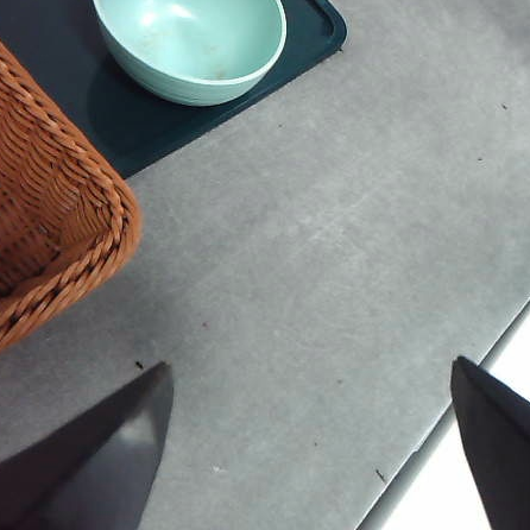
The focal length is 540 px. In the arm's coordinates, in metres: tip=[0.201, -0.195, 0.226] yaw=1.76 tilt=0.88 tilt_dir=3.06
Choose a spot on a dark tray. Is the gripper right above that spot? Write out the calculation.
Dark tray: at (35, 4)
Going straight down, the gripper lands at: (201, 466)
Error right in the picture ≈ -0.142 m
Error up in the picture ≈ 0.282 m
Picture right, in the arm's axes = (cos(yaw), sin(yaw)) = (cos(1.76), sin(1.76)) = (-0.188, 0.982)
Picture up, in the arm's axes = (-sin(yaw), cos(yaw)) = (-0.982, -0.188)
Move = error right × picture right + error up × picture up = -0.142 × (-0.188, 0.982) + 0.282 × (-0.982, -0.188) = (-0.250, -0.192) m
Goal = tip + move = (0.201, -0.195) + (-0.250, -0.192) = (-0.049, -0.387) m
Length of the move = √((-0.250)² + (-0.192)²) = 0.315 m
Lined up (within 0.02 m)? 0.315 ≥ 0.02, so no
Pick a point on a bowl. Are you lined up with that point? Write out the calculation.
Bowl: at (195, 27)
Going straight down, the gripper lands at: (201, 466)
Error right in the picture ≈ -0.037 m
Error up in the picture ≈ 0.295 m
Picture right, in the arm's axes = (cos(yaw), sin(yaw)) = (cos(1.76), sin(1.76)) = (-0.188, 0.982)
Picture up, in the arm's axes = (-sin(yaw), cos(yaw)) = (-0.982, -0.188)
Move = error right × picture right + error up × picture up = -0.037 × (-0.188, 0.982) + 0.295 × (-0.982, -0.188) = (-0.283, -0.092) m
Goal = tip + move = (0.201, -0.195) + (-0.283, -0.092) = (-0.082, -0.287) m
Length of the move = √((-0.283)² + (-0.092)²) = 0.298 m
Lined up (within 0.02 m)? 0.298 ≥ 0.02, so no
